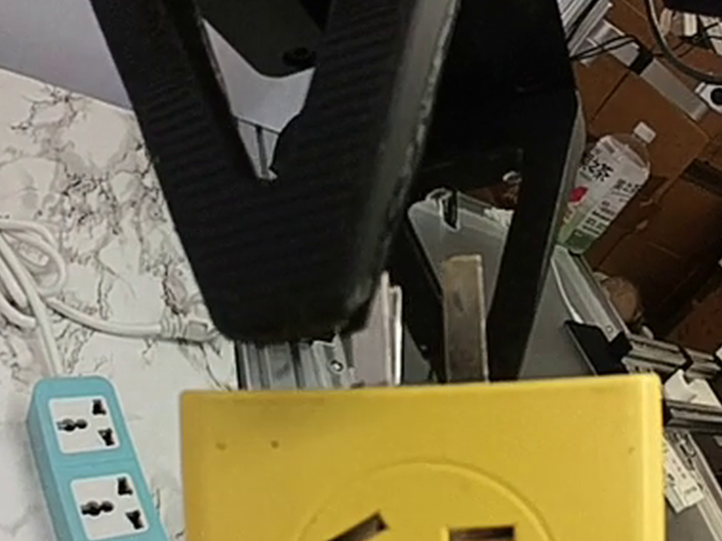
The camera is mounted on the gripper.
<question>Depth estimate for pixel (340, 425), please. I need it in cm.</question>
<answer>Its depth is about 7.1cm.</answer>
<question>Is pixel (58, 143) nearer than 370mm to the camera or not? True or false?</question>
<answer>False</answer>
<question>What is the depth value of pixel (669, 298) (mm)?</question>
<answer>I'd say 2910mm.</answer>
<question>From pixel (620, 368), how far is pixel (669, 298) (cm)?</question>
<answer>My estimate is 248.4cm.</answer>
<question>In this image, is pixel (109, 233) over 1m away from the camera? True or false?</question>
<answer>False</answer>
